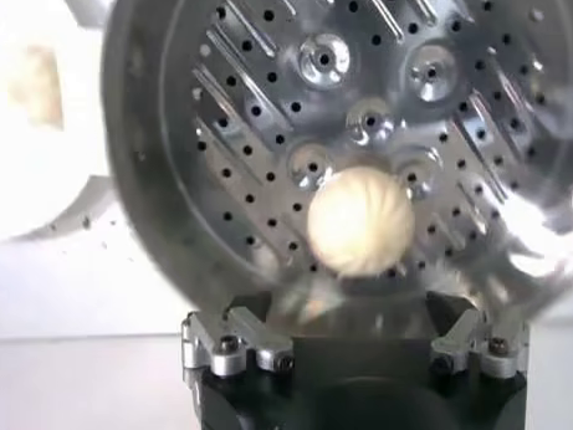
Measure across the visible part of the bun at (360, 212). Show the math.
Physical span ~ 7.6 cm
Edges: (360, 167), (360, 276)
Span in pixels = 276 - 167 = 109 px
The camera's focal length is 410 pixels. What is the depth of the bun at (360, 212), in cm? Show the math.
Distance from the camera = focal length * physical span / span in pixels = 410 * 7.6 / 109 = 28.6 cm
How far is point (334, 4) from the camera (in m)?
0.267
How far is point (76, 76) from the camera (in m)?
0.227
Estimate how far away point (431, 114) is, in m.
0.292
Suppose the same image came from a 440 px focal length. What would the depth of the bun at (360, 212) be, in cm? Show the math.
Distance from the camera = focal length * physical span / span in pixels = 440 * 7.6 / 109 = 30.7 cm
